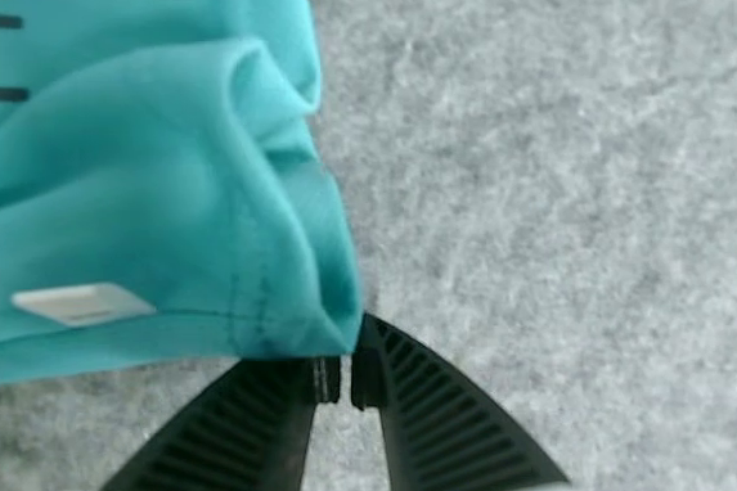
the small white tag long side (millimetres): 25
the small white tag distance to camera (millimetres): 127
